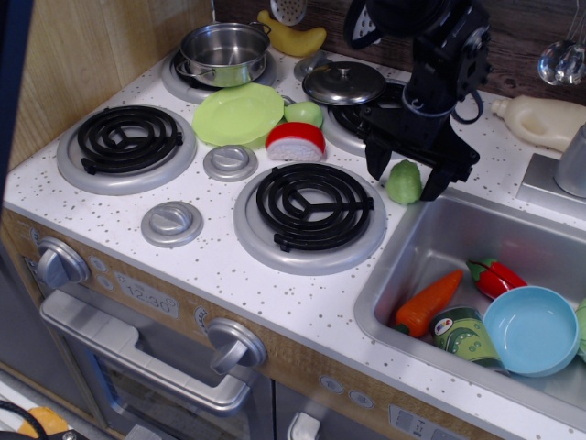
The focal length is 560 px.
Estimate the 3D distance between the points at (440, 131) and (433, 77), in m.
0.08
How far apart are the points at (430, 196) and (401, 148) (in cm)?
5.2
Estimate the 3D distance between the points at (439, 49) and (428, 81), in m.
0.06
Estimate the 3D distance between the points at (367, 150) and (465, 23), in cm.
16.5
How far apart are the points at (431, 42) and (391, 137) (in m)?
0.15
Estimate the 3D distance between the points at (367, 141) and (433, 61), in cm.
10.3
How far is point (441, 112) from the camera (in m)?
0.40
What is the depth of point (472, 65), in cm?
36.4
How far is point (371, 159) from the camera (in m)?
0.49
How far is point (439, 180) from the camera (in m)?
0.46
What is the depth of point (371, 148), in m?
0.47
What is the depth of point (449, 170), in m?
0.45
